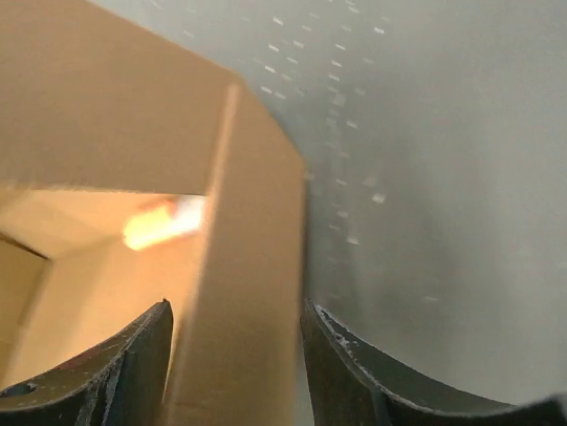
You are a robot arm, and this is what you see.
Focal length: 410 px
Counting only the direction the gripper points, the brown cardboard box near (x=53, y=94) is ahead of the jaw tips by 0.016 m.
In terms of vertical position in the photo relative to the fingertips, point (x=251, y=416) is further down.
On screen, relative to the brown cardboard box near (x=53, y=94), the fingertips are lower.
